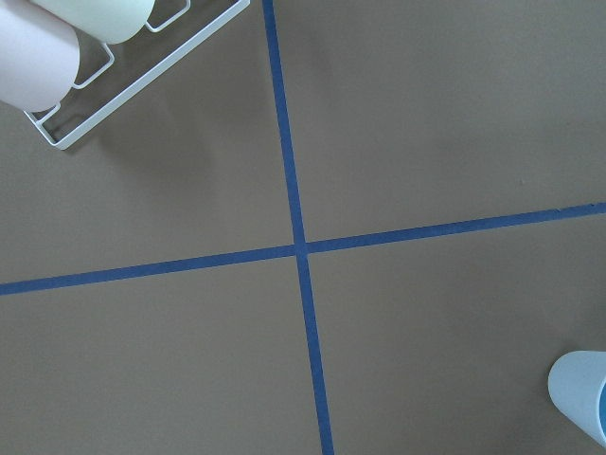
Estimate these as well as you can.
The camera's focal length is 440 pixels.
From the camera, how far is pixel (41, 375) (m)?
Around 0.388 m.
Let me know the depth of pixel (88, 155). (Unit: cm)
I'd estimate 40.5 cm.
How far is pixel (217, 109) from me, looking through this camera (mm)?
Roughly 407 mm from the viewpoint.
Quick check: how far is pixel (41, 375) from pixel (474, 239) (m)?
Around 0.403 m.
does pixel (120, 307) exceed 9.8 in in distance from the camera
yep
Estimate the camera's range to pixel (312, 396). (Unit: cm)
Looks like 38.3 cm.
